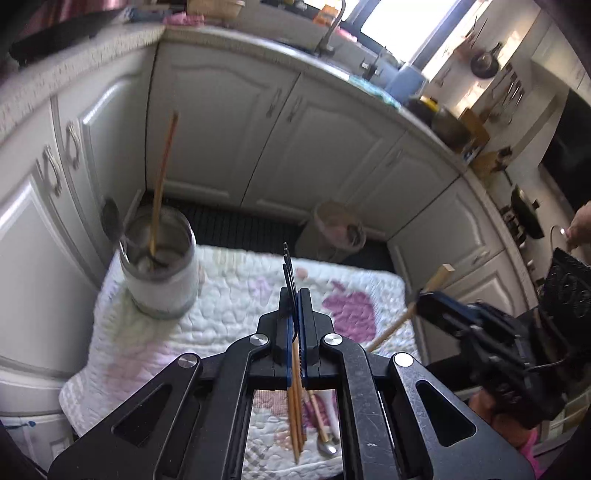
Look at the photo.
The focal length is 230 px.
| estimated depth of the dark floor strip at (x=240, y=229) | 103.2 cm |
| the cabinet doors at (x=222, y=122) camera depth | 66.8 cm |
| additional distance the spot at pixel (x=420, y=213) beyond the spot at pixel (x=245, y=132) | 43.1 cm |
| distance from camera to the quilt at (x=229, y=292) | 33.2 cm |
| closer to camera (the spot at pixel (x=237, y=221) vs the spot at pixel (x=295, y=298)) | the spot at pixel (x=295, y=298) |
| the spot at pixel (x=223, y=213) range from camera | 103.9 cm |
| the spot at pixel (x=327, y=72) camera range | 52.6 cm |
